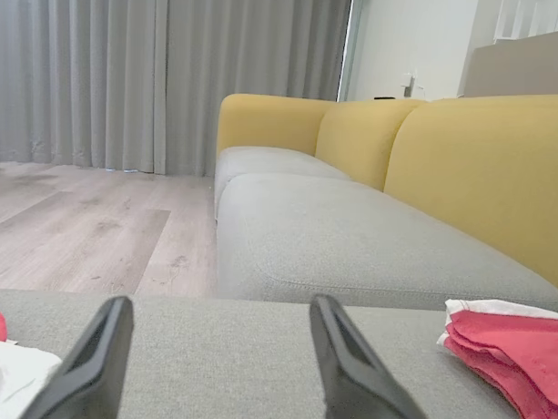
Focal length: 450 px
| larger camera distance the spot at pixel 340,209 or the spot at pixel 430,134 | the spot at pixel 430,134 |
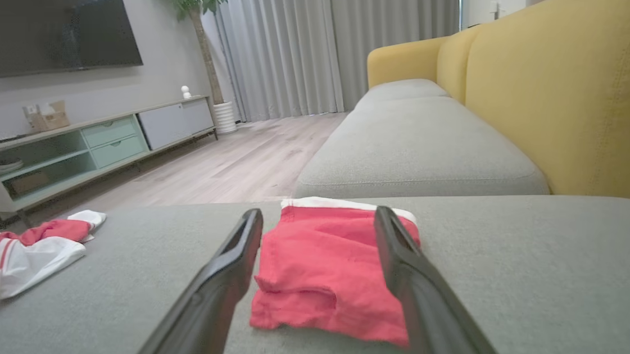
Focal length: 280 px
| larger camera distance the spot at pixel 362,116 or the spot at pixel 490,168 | the spot at pixel 362,116 |
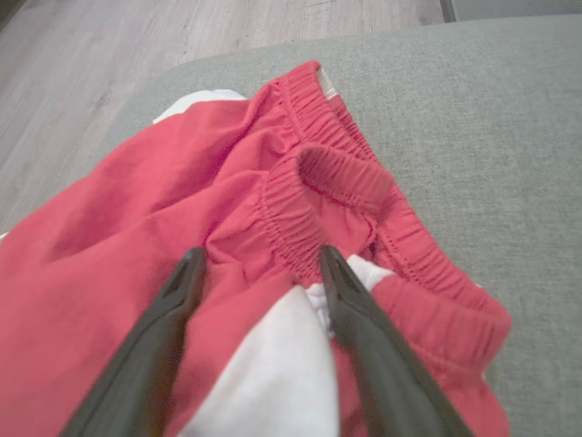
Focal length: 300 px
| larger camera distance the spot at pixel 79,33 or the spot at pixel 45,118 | the spot at pixel 79,33 |
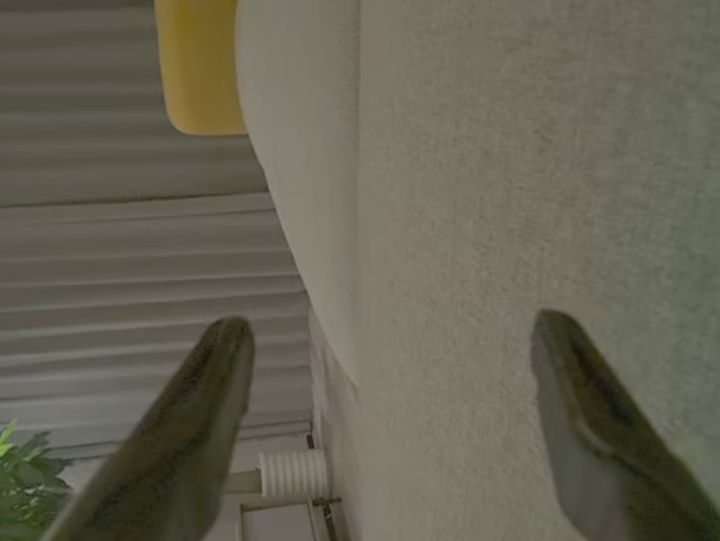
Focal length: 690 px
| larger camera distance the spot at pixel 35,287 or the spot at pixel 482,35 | the spot at pixel 35,287 |
